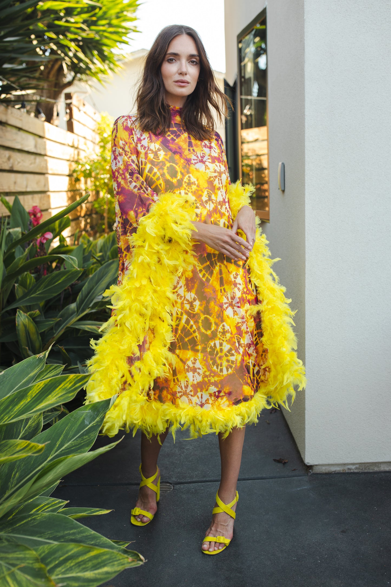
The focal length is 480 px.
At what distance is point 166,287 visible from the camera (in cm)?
171

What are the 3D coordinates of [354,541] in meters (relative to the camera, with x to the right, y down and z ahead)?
(0.60, 0.94, 1.81)

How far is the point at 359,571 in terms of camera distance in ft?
5.45

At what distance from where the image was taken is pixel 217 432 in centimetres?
178

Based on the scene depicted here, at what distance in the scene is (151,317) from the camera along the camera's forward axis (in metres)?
1.71

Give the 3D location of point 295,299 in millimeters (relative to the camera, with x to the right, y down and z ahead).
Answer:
(524, 29, 2508)

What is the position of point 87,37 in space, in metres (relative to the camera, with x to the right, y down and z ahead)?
(-1.28, -3.02, 5.64)

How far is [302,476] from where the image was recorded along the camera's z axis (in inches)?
90.3

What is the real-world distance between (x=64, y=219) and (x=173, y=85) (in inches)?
57.8

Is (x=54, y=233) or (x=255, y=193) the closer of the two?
(x=54, y=233)

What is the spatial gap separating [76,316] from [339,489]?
1524 mm

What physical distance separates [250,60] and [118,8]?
267 centimetres

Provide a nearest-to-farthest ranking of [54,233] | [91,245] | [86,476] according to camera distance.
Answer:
[86,476]
[54,233]
[91,245]

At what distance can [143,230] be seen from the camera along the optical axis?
1659 millimetres

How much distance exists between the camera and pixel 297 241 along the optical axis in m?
2.42

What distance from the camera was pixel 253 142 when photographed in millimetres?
4074

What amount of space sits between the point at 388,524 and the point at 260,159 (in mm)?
2781

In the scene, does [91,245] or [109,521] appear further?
[91,245]

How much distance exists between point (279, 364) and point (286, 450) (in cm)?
94

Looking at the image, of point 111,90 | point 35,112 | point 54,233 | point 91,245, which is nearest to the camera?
point 54,233

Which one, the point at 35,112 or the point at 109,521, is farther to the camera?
the point at 35,112

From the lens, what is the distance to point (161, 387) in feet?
5.86

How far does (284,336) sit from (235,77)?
13.5ft
